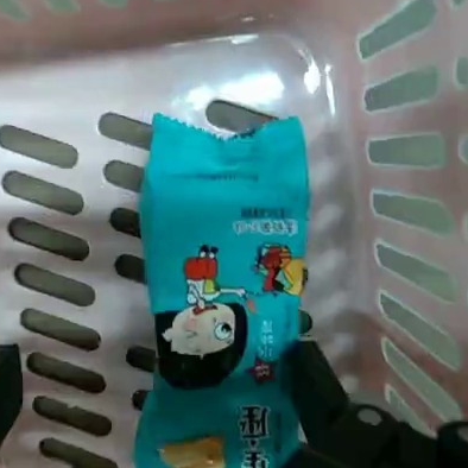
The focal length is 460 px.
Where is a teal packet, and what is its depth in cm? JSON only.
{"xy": [225, 203], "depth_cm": 14.2}
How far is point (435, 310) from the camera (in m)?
0.119
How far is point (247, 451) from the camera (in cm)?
13.9
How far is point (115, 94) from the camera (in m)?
0.174
